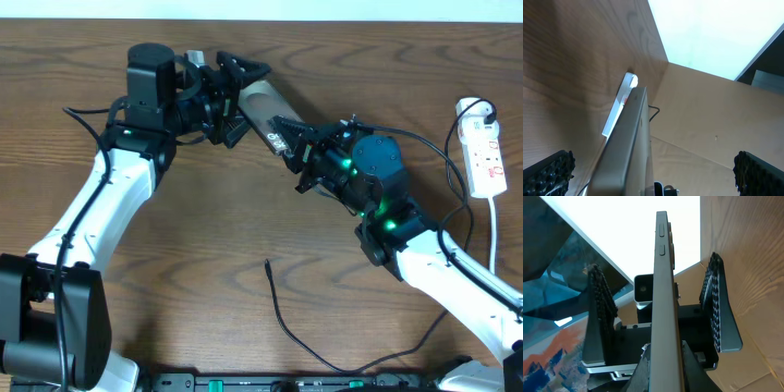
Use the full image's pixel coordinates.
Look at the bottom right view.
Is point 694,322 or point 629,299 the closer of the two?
point 694,322

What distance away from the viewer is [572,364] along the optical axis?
884 millimetres

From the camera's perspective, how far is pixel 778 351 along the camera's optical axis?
55.4 cm

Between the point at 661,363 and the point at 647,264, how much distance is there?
2.330 ft

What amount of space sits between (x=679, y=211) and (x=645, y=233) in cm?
12.7

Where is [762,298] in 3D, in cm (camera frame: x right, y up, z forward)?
(30.9, -1.1, 48.2)

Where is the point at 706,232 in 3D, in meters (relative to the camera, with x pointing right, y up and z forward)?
(0.196, 0.223, 0.632)

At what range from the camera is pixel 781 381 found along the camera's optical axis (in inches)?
25.76

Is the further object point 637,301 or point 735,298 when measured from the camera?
point 735,298

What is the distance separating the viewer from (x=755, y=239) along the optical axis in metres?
0.38

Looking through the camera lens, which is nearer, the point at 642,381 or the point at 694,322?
the point at 642,381

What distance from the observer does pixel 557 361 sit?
91.3cm

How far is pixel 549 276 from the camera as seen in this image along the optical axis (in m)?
0.66

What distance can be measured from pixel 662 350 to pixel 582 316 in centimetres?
98.4

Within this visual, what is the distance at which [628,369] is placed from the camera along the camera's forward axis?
0.484 feet

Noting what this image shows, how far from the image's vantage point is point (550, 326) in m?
0.99

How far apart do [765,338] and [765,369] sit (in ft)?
0.72
